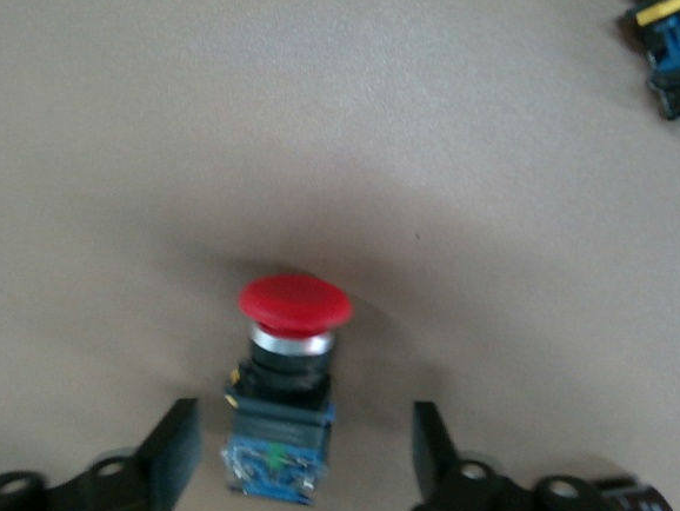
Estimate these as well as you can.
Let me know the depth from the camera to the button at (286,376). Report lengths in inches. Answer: 6.3
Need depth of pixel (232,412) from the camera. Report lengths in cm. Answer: 19.0
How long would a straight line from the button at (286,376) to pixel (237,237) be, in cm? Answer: 5.6
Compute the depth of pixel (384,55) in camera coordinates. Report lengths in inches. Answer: 6.2
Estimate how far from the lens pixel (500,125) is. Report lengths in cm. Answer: 16.0
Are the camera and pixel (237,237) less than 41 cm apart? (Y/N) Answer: Y.
